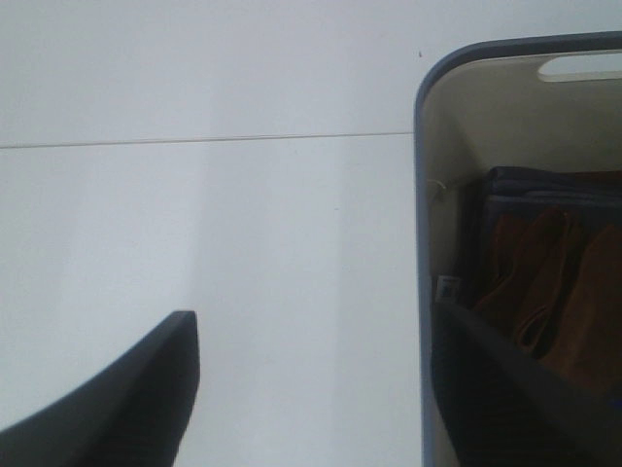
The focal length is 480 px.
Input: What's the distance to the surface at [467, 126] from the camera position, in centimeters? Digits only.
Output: 38.5
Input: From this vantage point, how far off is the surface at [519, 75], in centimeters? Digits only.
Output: 32.4
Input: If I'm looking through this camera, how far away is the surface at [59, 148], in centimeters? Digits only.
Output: 59.3
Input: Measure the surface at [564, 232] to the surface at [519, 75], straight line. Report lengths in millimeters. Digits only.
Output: 159
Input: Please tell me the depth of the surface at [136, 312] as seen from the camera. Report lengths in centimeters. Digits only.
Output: 51.0
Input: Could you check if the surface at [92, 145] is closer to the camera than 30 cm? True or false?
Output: false
